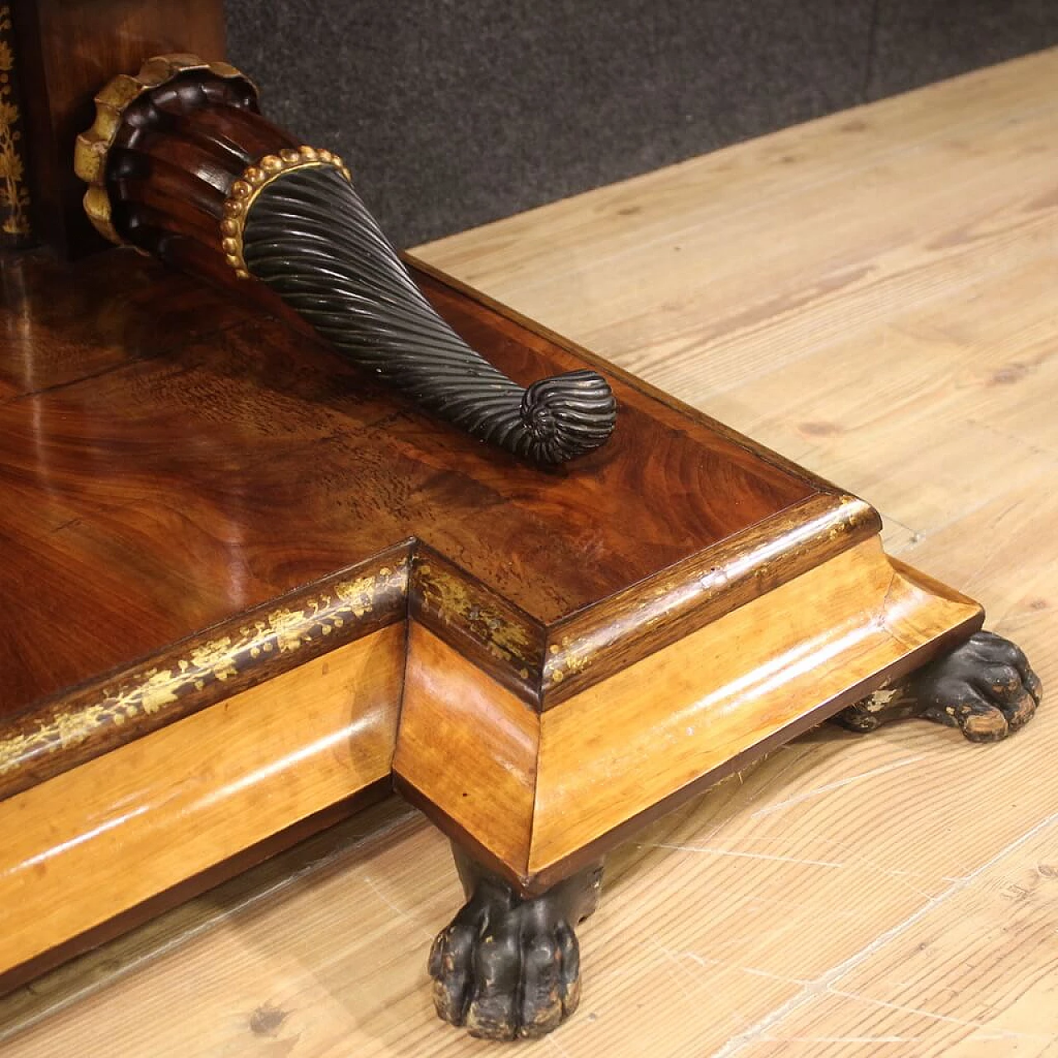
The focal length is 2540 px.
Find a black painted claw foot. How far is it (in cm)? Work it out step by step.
Pixel: (960, 693)
Opposite edges: (834, 718), (1037, 679)
Apparent span = √((1037 - 834)² + (718 - 679)²) = 207 px
Physical span ≈ 12.2 cm
Distance = focal length · physical span / apparent span = 2540 · 12.2 / 207 = 149.7 cm
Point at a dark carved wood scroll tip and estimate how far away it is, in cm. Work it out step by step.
Pixel: (305, 250)
Opposite edges: (97, 97), (584, 453)
Apparent span = √((584 - 97)² + (453 - 97)²) = 603 px
Physical span ≈ 36.4 cm
Distance = focal length · physical span / apparent span = 2540 · 36.4 / 603 = 153.3 cm
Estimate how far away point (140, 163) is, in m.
1.62
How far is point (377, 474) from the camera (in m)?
1.45
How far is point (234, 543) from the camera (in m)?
1.39
